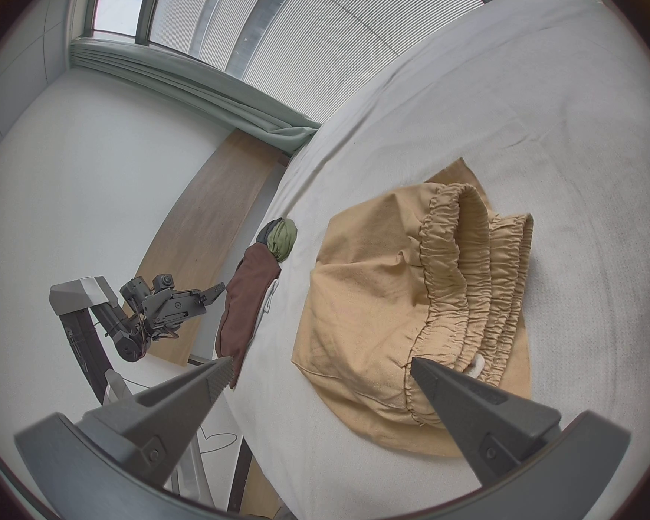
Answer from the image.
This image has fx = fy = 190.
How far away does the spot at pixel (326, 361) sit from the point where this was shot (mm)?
158
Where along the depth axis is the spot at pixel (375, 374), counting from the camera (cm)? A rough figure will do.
11
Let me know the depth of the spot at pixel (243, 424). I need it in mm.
310
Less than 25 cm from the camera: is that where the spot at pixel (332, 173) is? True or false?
false
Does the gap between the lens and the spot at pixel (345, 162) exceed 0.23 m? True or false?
true
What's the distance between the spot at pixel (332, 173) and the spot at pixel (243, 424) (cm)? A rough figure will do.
64
